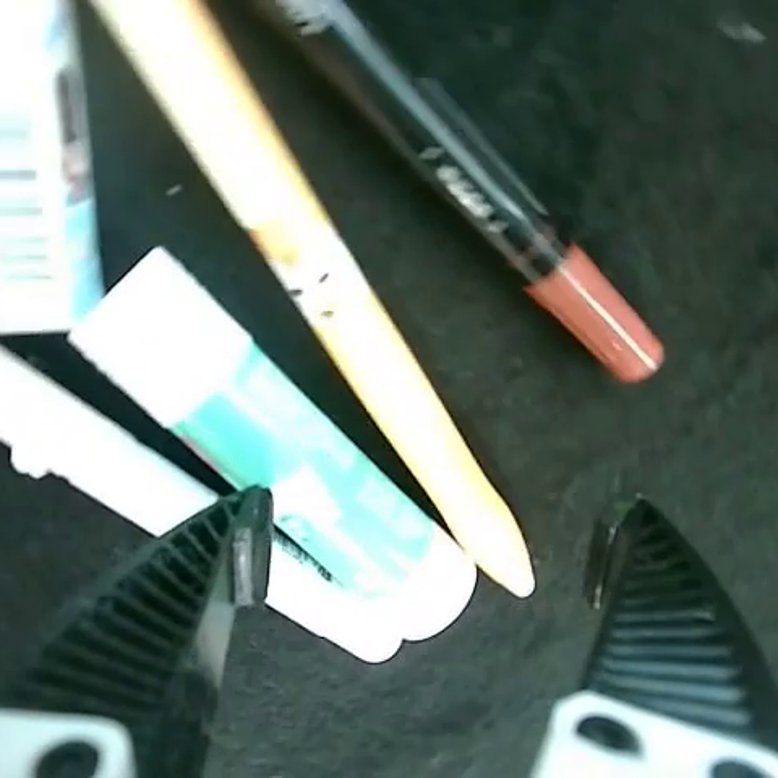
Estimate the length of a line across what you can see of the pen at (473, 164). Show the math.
Real span ≈ 1.0 cm
Edges: (442, 195), (491, 147)
Apparent span = √((491 - 442)² + (195 - 147)²) = 69 px
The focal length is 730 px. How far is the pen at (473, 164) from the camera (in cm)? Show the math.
Distance = focal length × real span / apparent span = 730 × 1.0 / 69 = 10.6 cm
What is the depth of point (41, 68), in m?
0.10
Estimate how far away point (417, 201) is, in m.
0.12
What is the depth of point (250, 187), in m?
0.11
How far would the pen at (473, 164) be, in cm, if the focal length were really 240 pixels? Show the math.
Distance = focal length × real span / apparent span = 240 × 1.0 / 69 = 3.5 cm
